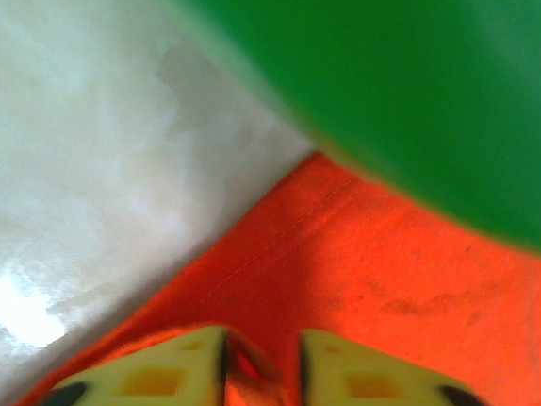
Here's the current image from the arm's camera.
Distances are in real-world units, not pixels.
The Euclidean distance from the point at column 516, row 296 to the point at column 428, row 126 measures 105 mm.
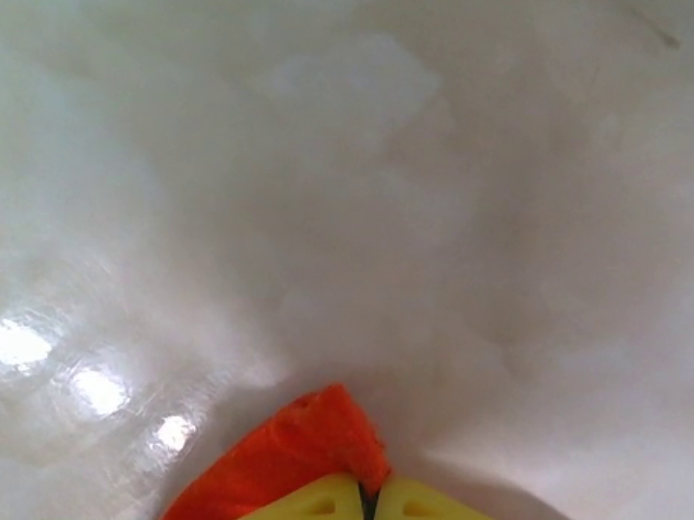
The Euclidean distance from the point at column 258, row 235 to the point at column 212, row 20 measures 29 mm.
